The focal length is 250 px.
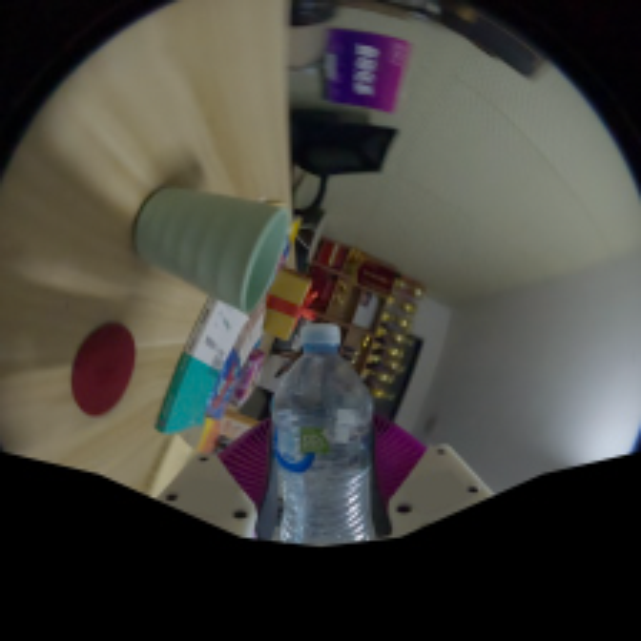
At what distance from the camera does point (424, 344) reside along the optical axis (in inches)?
138.79

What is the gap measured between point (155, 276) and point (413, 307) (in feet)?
11.302

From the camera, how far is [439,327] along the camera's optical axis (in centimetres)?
355.9

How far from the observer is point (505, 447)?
1.617m

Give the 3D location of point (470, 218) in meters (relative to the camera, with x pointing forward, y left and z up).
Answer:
(1.729, -1.269, 0.855)

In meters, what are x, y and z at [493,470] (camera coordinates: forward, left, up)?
(1.603, -1.657, -1.465)

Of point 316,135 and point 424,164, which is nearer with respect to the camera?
point 316,135

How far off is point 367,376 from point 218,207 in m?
3.236

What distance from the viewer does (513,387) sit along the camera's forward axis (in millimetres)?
1858

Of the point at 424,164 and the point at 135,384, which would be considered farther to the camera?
the point at 424,164

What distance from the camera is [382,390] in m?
3.236

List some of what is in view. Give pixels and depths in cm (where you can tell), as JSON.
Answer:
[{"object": "cream table", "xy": [115, 173]}, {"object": "purple-and-white box", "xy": [367, 64]}, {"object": "dark red round coaster", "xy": [107, 367]}, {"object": "pale green cup", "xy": [221, 236], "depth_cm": 13.6}, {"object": "clear plastic water bottle", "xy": [316, 436]}]

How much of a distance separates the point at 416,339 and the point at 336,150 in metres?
2.958

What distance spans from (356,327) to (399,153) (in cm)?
219.3

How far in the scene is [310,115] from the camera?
944mm

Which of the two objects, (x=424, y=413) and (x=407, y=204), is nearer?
(x=407, y=204)

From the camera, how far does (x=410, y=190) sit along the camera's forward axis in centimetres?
178.0

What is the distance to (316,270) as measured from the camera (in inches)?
128.69
